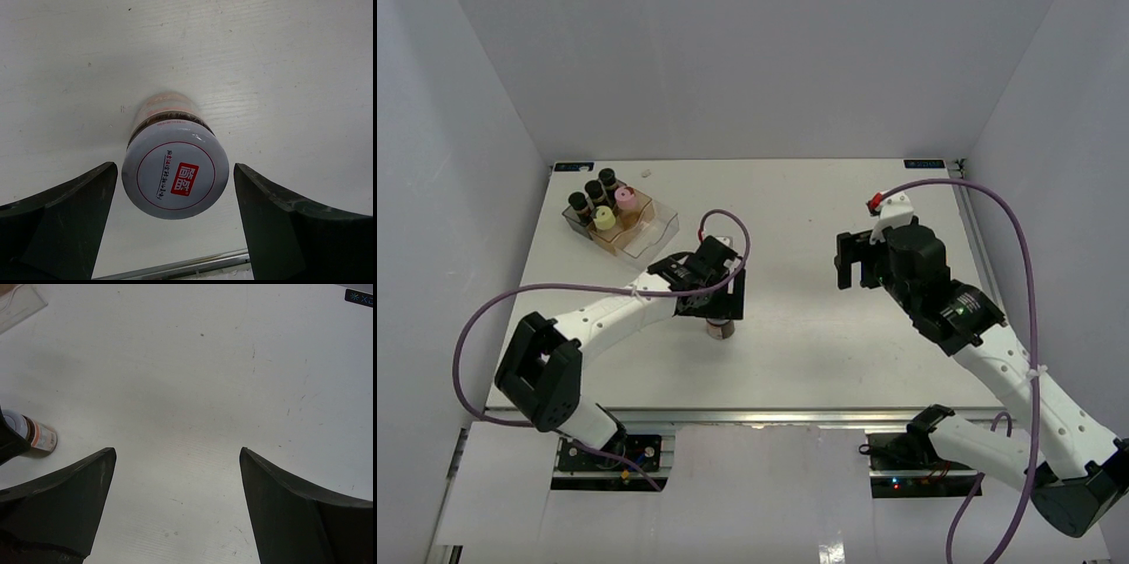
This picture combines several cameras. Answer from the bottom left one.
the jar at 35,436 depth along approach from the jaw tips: 0.123 m
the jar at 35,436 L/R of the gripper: left
